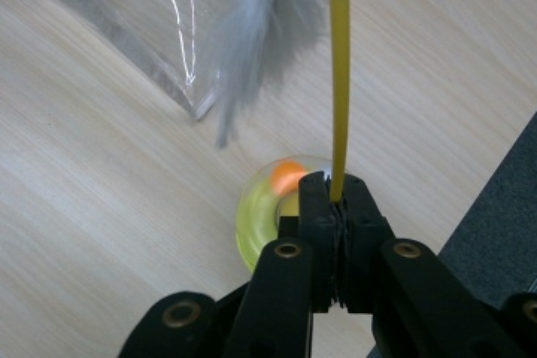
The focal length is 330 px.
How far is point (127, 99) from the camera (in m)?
0.281
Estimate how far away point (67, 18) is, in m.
0.283
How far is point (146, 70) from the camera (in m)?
0.221
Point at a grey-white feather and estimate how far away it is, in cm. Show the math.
Location: (264, 30)
Opposite edges: (215, 25), (280, 81)
Apparent size = sqrt((280 - 215)^2 + (81 - 25)^2) = 86 px
Real size: about 7.7 cm
Depth = focal length * real size / apparent size = 330 * 7.7 / 86 = 29.5 cm
